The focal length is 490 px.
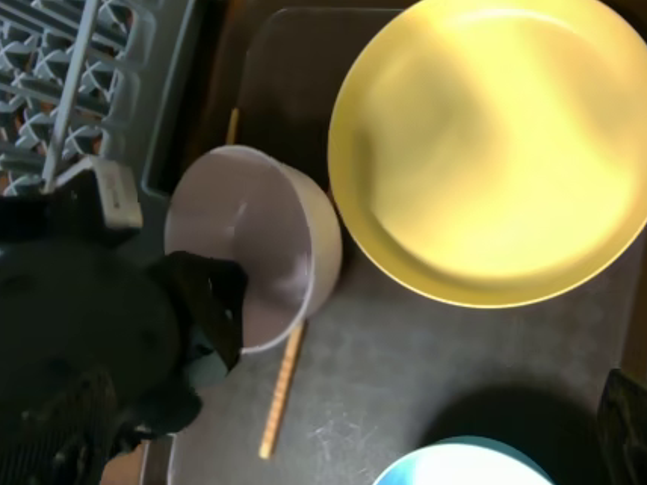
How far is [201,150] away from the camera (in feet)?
1.202

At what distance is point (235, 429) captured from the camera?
1.143 ft

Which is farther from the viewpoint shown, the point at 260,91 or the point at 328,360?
the point at 260,91

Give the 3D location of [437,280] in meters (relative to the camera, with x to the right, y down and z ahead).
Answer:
(0.068, 0.022, 0.290)

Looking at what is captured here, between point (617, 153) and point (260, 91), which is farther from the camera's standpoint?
point (260, 91)

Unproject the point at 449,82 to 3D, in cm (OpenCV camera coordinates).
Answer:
(7.7, -9.8, 29.3)

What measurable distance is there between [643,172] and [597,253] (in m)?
0.049

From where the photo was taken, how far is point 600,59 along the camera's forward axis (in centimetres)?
25.9

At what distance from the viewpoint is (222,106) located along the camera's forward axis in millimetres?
361

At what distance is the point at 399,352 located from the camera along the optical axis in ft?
0.993

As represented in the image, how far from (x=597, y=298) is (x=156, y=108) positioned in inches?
11.84

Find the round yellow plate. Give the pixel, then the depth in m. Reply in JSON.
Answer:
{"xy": [499, 133], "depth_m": 0.280}

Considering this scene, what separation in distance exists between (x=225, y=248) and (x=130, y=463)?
190 mm

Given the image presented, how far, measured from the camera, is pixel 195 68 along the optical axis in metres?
0.358

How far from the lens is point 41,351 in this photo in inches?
5.29

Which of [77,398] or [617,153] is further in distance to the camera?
[617,153]

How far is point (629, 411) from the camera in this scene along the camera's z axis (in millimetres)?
79

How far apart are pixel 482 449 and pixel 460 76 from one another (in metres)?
0.212
